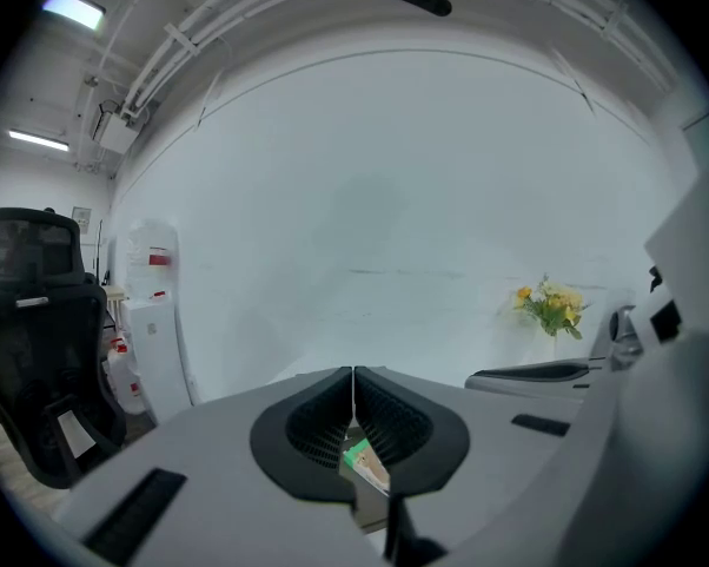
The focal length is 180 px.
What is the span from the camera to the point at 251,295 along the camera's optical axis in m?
0.639

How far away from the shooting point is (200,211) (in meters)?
0.716

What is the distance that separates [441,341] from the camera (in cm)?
48.7

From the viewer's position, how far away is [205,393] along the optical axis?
0.785m

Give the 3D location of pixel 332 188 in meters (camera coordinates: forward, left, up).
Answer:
(0.546, 0.072, 0.317)

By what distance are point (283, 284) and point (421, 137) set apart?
0.691 meters

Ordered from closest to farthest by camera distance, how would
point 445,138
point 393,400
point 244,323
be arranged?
point 393,400 < point 445,138 < point 244,323

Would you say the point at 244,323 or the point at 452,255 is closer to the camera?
the point at 452,255

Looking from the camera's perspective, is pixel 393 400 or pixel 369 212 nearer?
pixel 393 400

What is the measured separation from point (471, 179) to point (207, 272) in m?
1.123

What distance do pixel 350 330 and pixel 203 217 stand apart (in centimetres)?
91.1

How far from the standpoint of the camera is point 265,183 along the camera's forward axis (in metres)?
0.609

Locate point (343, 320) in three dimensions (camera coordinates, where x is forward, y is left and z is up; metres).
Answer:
(0.553, 0.035, -0.116)

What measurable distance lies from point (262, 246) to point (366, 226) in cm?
39.8

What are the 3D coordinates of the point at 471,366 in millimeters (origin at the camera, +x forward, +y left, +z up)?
(467, -365, -257)

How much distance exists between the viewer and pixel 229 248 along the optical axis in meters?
0.663

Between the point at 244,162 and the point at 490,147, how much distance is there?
3.223 ft

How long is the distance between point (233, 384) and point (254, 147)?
1.122 m

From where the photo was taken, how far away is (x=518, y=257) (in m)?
0.425

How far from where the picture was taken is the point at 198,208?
28.42 inches

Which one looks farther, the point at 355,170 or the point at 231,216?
the point at 231,216

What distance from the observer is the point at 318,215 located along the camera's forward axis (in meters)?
0.560

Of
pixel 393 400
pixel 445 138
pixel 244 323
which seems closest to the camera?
pixel 393 400
